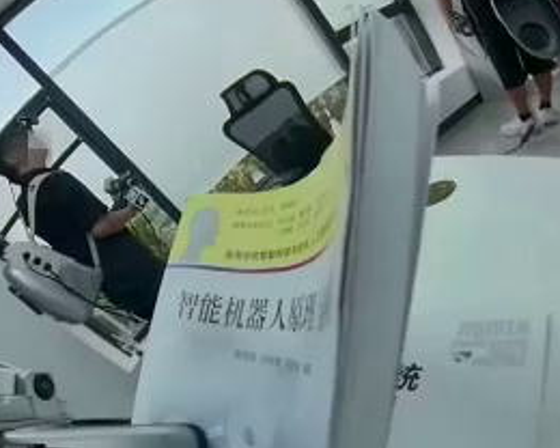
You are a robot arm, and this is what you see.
Give the depth of the book at 248,345 relative to the camera. (in cm)
=> Approximately 15.0cm.
Straight-line distance, the book at 248,345 to the surface at 192,164 in cm?
=> Approximately 219.3cm.
Find the depth of the surface at 520,130. (in cm)
=> Approximately 188.1cm.
Checking: how far is the surface at 548,214 from the surface at 520,130 in cm?
=> Approximately 217.1cm.
Please tell me the depth of the surface at 192,164 as seen from the camera. (in cm)
=> Approximately 222.5cm.
Please report the distance between the lens and the surface at 548,214. (in cm)
=> Approximately 25.1cm.
